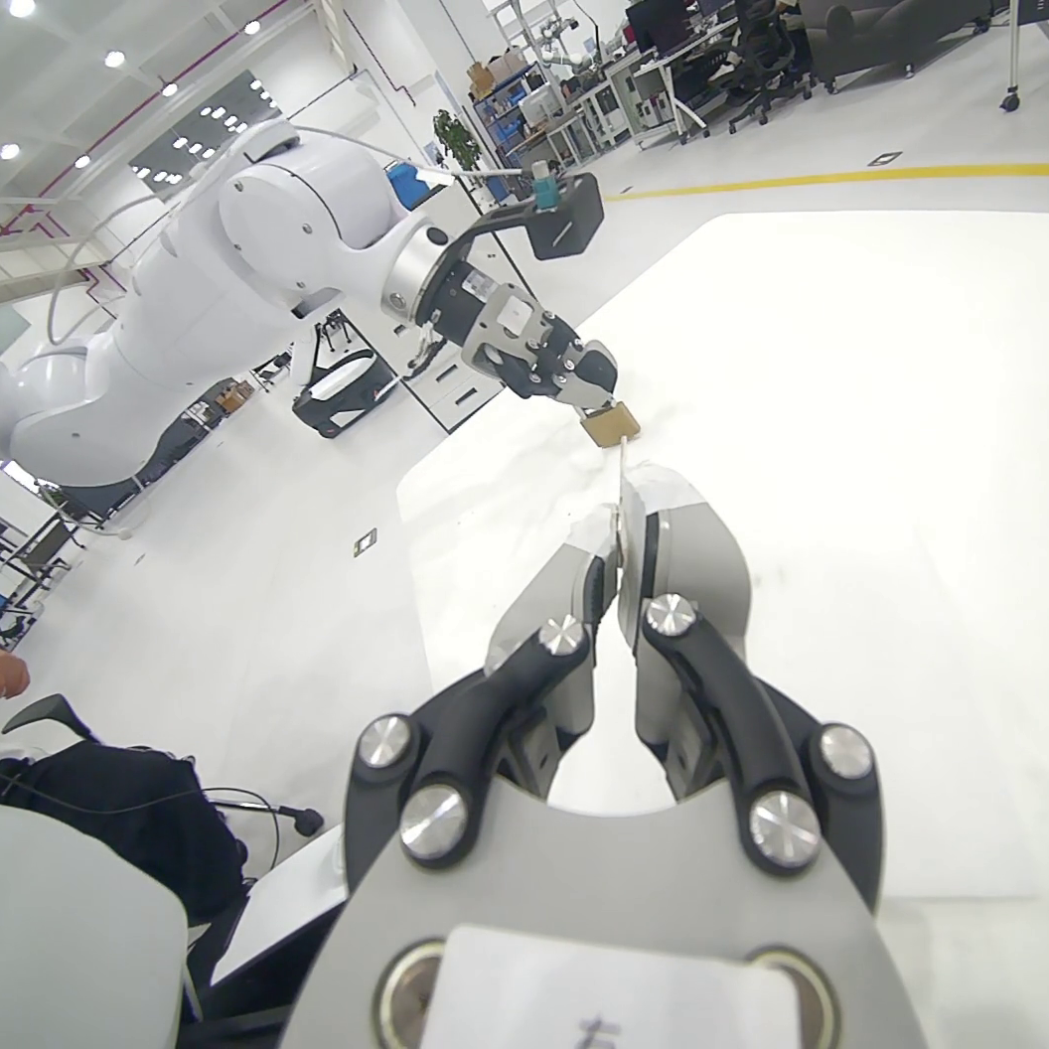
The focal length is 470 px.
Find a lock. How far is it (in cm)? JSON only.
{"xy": [609, 425], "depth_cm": 41.8}
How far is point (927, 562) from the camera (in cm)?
23.4
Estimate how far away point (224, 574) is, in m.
2.971
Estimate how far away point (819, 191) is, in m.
2.335
